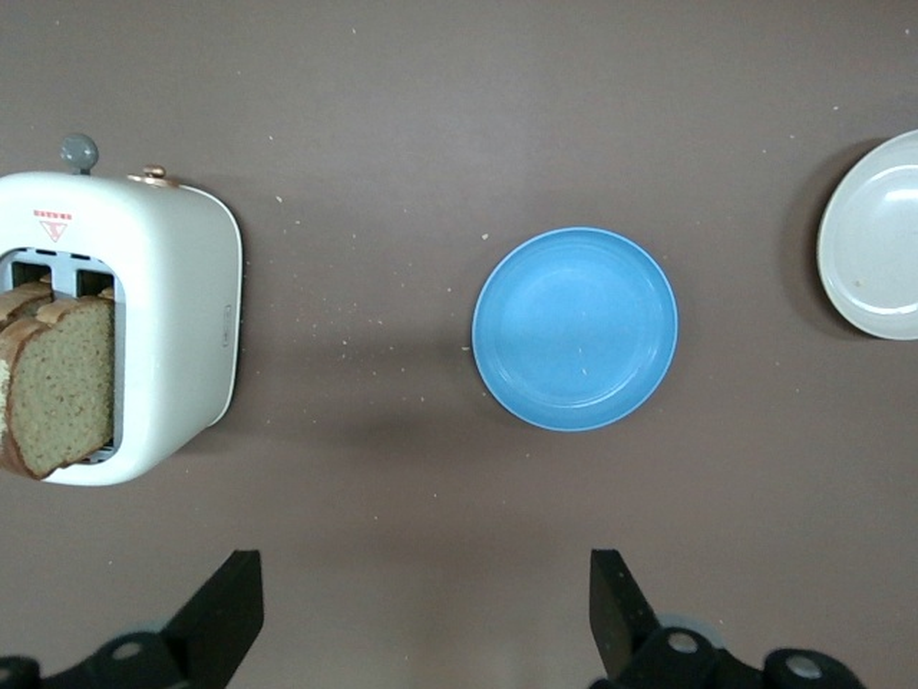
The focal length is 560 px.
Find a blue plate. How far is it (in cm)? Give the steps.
Pixel: (574, 327)
Edge pixels: (500, 403), (649, 255)
Size in the image = √((649 - 500)² + (403 - 255)²) = 210 px
True size ≈ 19.9 cm
Distance from the camera = focal length · true size / size in the image = 560 · 19.9 / 210 = 53.1 cm
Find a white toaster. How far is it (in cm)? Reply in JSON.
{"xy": [174, 330], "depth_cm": 40.4}
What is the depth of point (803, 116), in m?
0.520
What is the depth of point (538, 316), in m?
0.546
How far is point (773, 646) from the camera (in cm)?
64.4
